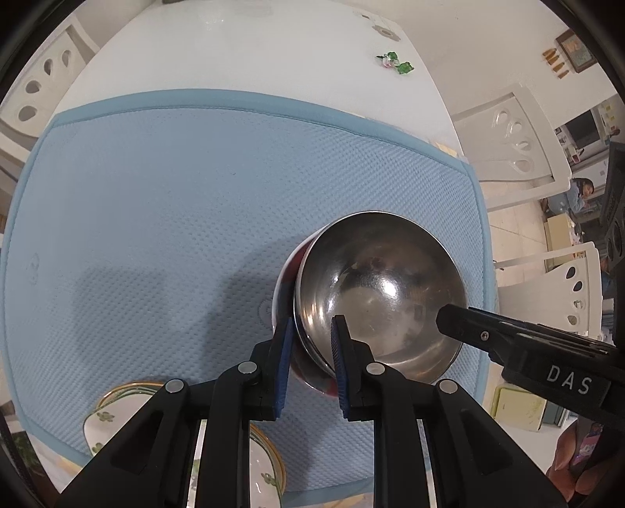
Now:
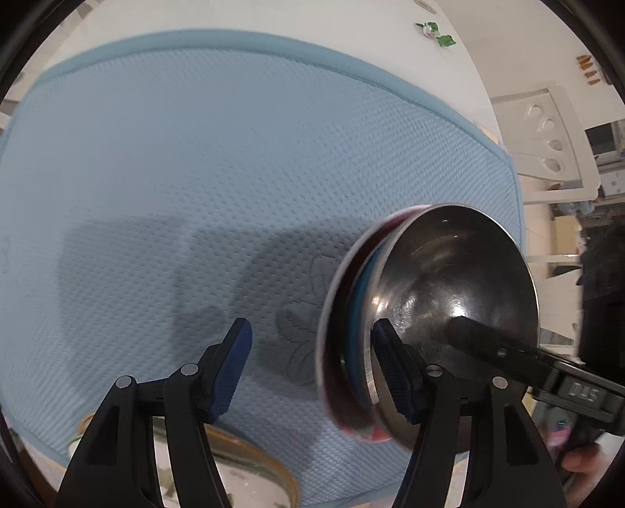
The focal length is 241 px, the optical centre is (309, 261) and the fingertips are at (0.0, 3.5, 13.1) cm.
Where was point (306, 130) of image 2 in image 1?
[274, 171]
